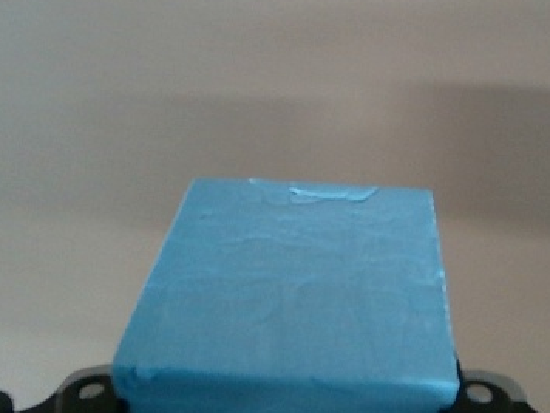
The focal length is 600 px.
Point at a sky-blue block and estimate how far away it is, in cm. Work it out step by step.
Pixel: (285, 356)
Opposite edges: (126, 333), (450, 336)
Apparent span = sqrt((450 - 126)^2 + (336 - 333)^2) = 324 px
True span ≈ 6.3 cm
Depth = focal length * true span / apparent span = 600 * 6.3 / 324 = 11.7 cm
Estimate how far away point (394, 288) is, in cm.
12.8
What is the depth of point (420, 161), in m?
0.248
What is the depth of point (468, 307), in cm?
27.5
